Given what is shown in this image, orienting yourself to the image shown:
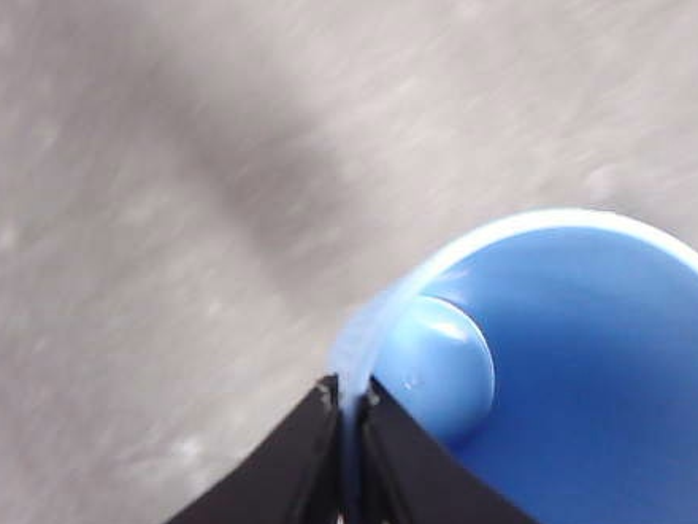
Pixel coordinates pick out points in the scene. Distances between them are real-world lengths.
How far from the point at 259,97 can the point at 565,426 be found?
31.2 centimetres

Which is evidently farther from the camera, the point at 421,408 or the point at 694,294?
the point at 421,408

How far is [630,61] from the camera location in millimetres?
479

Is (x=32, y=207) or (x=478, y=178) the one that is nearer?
(x=32, y=207)

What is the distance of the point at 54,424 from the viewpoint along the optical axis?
380mm

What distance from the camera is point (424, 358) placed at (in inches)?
8.62

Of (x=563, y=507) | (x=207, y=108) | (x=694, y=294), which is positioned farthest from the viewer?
(x=207, y=108)

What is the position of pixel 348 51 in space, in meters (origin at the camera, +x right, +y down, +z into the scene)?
(-0.001, -0.134, 0.456)

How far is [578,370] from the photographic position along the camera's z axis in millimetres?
184

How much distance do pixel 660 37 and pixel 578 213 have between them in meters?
0.410

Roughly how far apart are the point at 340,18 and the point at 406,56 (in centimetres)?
4.9

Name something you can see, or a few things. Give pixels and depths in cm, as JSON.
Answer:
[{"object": "blue ribbed cup", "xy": [590, 380], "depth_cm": 18.0}]

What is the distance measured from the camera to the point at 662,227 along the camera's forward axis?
17.72 inches

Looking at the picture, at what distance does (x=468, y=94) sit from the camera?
1.504ft

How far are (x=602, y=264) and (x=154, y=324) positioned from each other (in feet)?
0.964

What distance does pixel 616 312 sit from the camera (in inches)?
6.52

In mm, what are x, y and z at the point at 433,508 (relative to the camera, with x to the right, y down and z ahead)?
(10, 29, 84)

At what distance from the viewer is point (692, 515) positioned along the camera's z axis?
147 millimetres
